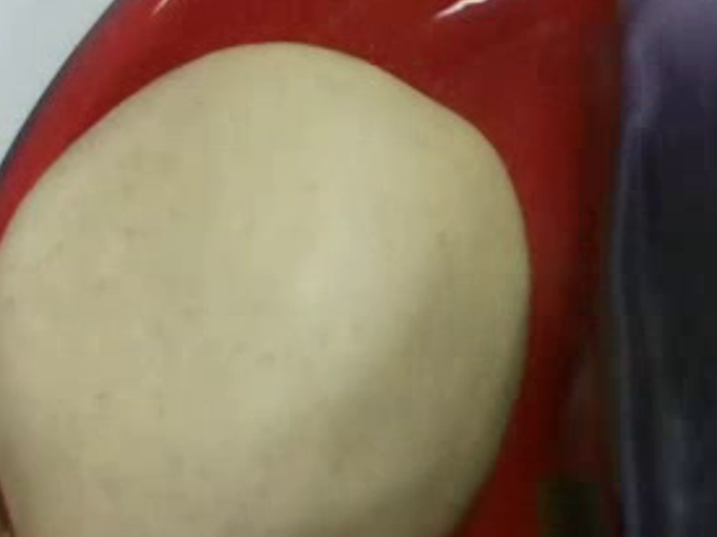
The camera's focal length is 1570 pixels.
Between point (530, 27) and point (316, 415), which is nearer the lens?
Point (316, 415).

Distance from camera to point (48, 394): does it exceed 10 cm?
Yes.

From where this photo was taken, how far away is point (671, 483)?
19.1 cm.

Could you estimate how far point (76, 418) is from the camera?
19.6 cm.

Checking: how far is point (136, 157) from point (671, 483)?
7.9 cm.

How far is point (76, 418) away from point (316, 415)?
3.0 cm.

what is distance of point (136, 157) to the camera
20.4 cm.

